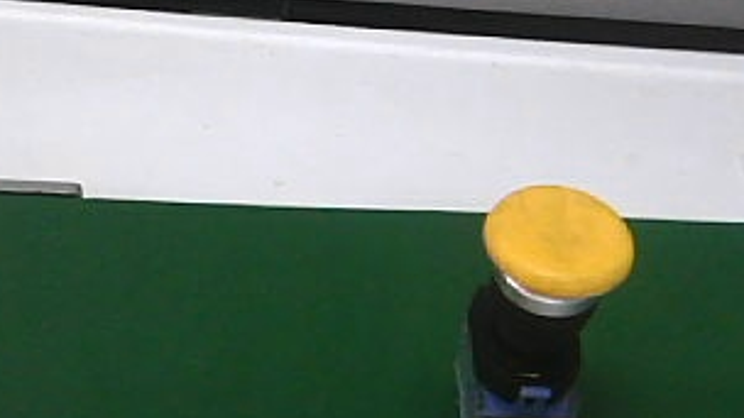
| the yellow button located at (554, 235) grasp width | 36 mm |
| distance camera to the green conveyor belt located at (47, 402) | 343 mm |
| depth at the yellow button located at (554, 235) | 296 mm |
